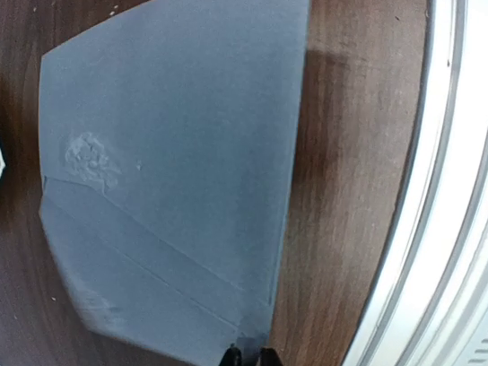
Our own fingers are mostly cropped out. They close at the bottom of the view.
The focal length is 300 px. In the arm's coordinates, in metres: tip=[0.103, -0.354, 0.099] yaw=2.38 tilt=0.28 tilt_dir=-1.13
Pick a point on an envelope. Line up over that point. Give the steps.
Envelope: at (169, 160)
Where the gripper would land: (292, 246)
Offset right in the picture ≈ -0.075 m
Offset up in the picture ≈ 0.048 m
Picture right, in the arm's axes = (cos(yaw), sin(yaw)) = (cos(2.38), sin(2.38)) = (-0.724, 0.690)
Picture up, in the arm's axes = (-sin(yaw), cos(yaw)) = (-0.690, -0.724)
Move = offset right × picture right + offset up × picture up = -0.075 × (-0.724, 0.690) + 0.048 × (-0.690, -0.724) = (0.021, -0.087) m
New position = tip + move = (0.103, -0.354) + (0.021, -0.087) = (0.124, -0.441) m
Distance to move = √(0.021² + (-0.087)²) = 0.089 m
Lined up before moving (within 0.02 m)? 0.089 ≥ 0.02, so no
